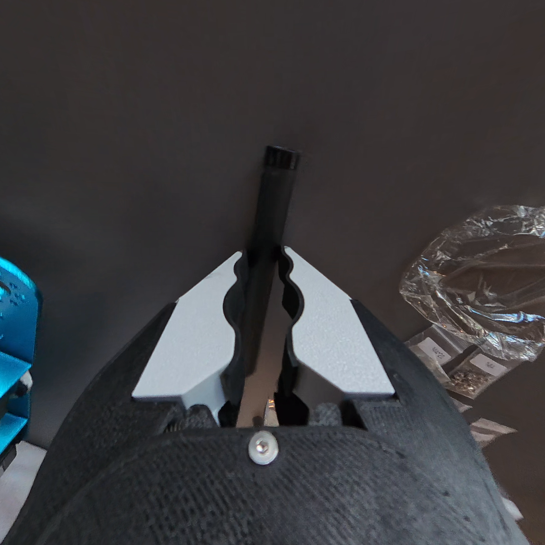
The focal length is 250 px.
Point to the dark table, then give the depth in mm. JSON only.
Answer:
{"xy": [259, 70], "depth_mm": 113}

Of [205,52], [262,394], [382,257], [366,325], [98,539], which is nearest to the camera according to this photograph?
[98,539]

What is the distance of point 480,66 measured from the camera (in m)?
0.112

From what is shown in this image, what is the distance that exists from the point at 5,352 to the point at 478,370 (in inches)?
11.76

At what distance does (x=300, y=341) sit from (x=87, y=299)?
0.546 ft

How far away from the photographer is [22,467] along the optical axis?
0.793 feet

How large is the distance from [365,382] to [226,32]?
0.470 ft

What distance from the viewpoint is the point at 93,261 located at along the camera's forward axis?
0.158 meters

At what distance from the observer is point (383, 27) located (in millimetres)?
106

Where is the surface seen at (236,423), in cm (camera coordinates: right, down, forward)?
(-3.6, 14.6, 24.1)

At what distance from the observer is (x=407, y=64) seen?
0.112 metres

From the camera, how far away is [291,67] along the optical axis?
4.41 inches

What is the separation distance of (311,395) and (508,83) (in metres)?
0.158

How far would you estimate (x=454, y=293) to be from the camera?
0.167 metres

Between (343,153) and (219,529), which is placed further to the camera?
(343,153)

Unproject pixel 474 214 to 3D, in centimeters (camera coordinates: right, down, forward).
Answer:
(11.3, -3.2, 14.4)

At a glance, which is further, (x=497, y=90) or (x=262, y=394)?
(x=262, y=394)

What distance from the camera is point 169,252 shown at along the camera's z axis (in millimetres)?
155
